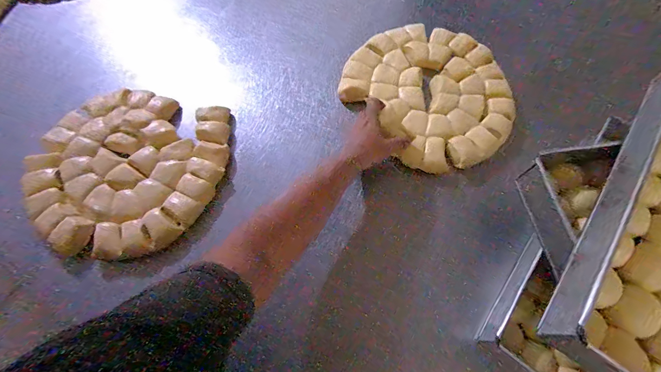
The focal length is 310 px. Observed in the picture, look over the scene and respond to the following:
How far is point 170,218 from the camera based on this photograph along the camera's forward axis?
1.516 ft

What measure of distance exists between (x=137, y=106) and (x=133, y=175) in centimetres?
13.2

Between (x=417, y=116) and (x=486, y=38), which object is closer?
(x=417, y=116)

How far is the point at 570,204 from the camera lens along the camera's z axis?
0.389 m

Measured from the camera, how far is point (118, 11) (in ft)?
2.542

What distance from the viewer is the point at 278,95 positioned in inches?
22.61

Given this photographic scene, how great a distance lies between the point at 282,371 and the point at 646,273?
42.4 centimetres

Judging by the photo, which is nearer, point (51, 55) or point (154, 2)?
point (51, 55)

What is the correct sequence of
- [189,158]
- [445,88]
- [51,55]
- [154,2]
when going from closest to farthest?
[189,158], [445,88], [51,55], [154,2]

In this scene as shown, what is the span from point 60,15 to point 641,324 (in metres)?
1.104

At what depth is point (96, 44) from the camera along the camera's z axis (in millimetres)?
770

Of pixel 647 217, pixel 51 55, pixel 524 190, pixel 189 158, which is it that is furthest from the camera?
pixel 51 55

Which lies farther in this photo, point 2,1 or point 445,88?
point 2,1

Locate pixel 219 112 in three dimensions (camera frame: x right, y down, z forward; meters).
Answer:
(-0.196, -0.130, 0.542)

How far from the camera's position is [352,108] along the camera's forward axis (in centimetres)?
56.3

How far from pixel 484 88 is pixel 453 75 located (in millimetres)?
60

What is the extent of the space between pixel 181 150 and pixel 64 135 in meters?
0.209

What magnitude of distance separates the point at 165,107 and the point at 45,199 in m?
0.223

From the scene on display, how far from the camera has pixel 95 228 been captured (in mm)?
447

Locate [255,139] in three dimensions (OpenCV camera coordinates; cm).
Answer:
(-13.3, -8.1, 54.0)

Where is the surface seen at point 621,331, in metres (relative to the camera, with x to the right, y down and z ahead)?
(0.271, 0.135, 0.285)

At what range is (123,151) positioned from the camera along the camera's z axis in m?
0.510

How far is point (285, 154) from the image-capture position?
0.530 m
